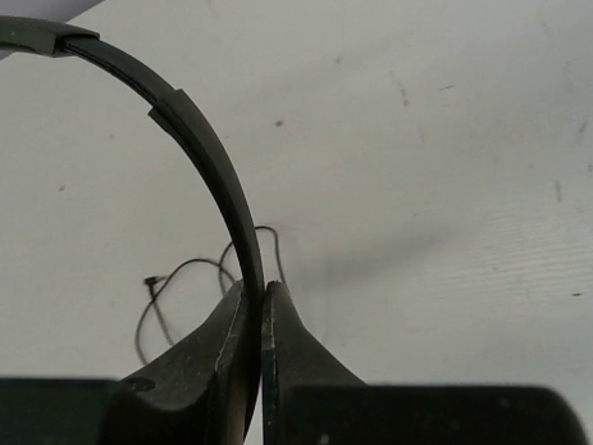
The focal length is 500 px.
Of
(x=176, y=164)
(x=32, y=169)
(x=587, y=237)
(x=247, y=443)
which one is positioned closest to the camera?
(x=247, y=443)

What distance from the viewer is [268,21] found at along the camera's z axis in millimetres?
468

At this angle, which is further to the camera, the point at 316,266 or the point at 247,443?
the point at 316,266

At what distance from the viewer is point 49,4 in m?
0.582

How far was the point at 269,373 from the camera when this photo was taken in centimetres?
8.3

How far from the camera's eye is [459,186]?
0.371m

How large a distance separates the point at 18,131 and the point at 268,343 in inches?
25.31

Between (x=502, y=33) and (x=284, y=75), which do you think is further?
(x=284, y=75)

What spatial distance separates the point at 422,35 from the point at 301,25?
111 mm

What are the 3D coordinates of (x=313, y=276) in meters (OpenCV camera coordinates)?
(0.014, 0.044, 0.413)

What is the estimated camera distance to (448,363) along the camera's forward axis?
1.170 ft

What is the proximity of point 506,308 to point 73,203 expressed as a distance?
1.494 ft

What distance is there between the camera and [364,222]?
400 mm

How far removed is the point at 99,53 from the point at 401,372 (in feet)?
1.062

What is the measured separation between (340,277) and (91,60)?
1.030 feet

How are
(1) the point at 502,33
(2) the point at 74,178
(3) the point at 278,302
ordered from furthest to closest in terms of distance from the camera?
1. (2) the point at 74,178
2. (1) the point at 502,33
3. (3) the point at 278,302

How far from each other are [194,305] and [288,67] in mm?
233

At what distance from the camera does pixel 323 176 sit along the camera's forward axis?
1.383 feet

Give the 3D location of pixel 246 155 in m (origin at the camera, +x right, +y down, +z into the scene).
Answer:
(-0.046, -0.060, 0.459)

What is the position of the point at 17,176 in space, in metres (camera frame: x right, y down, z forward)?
(-0.347, -0.057, 0.611)

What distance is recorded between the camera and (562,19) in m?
0.355

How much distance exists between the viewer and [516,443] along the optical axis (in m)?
0.031

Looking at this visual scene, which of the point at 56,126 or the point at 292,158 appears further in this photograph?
the point at 56,126
